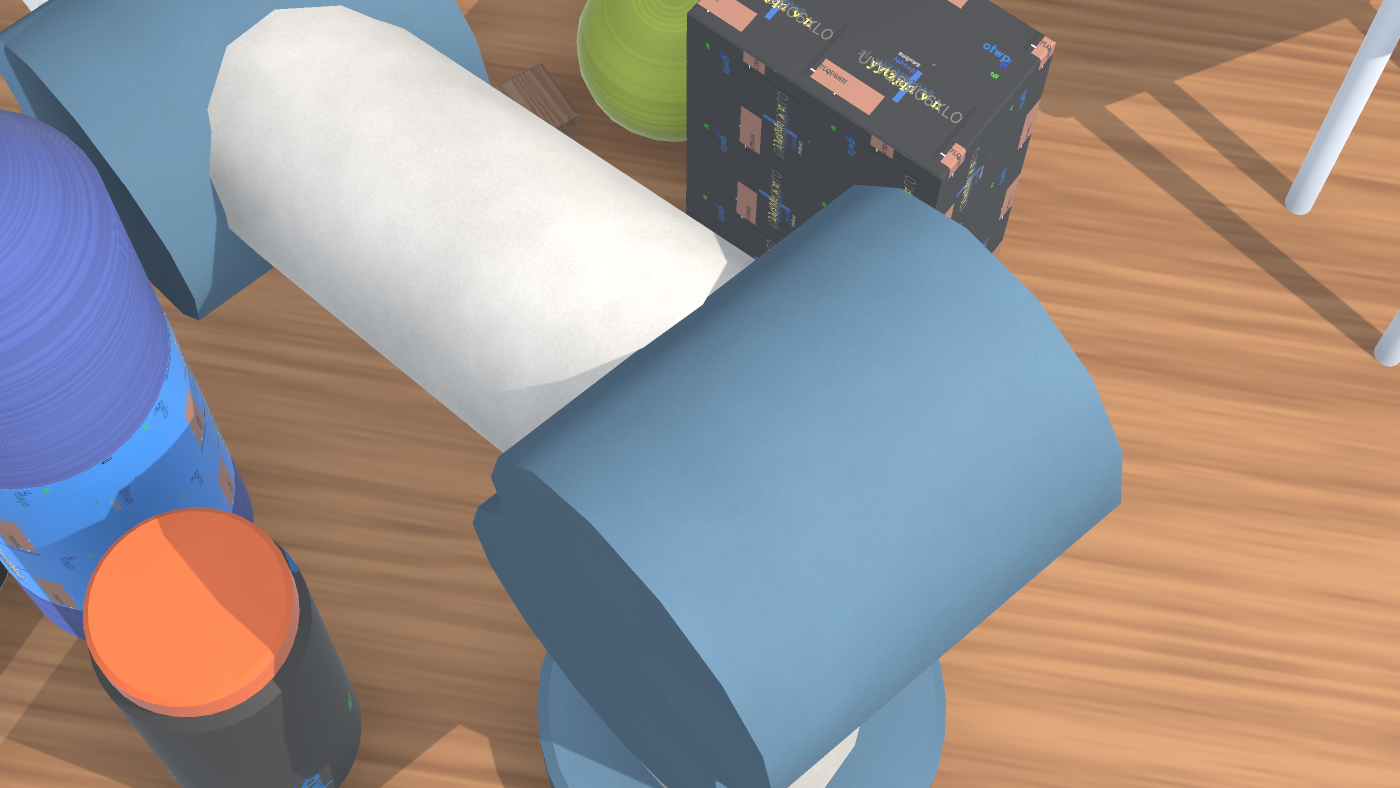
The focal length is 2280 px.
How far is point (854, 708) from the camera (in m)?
0.548
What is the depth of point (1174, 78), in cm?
94.0
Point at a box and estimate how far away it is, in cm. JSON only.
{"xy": [856, 110], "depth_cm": 74.7}
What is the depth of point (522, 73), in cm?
91.9
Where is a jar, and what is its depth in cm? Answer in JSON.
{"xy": [220, 655], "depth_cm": 68.3}
